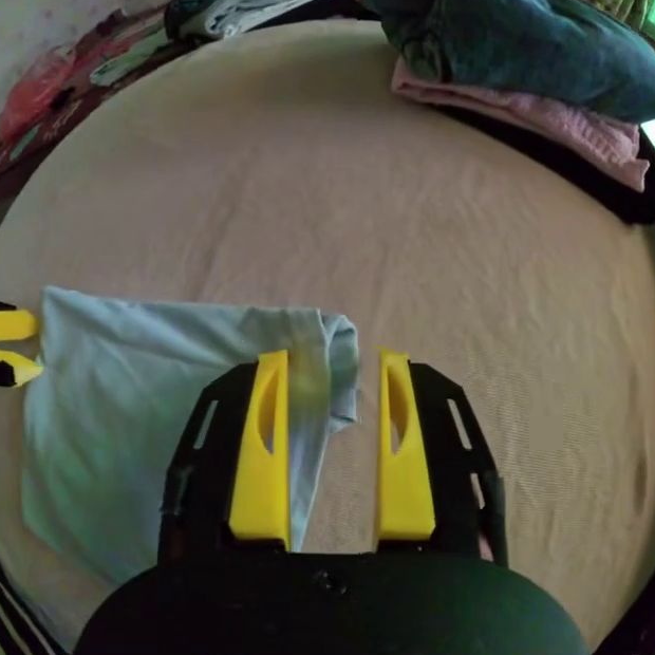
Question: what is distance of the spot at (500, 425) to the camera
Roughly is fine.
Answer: 17 cm

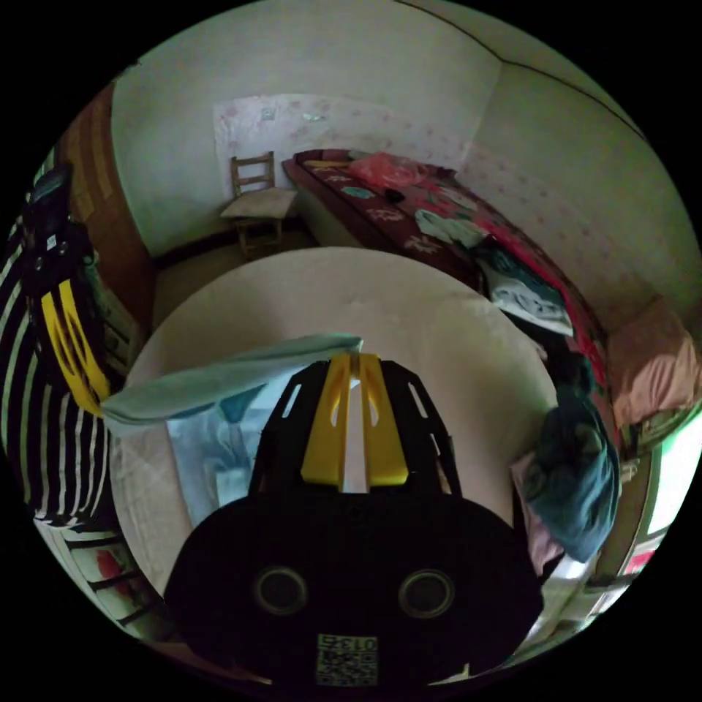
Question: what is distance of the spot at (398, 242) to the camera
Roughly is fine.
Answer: 69 cm

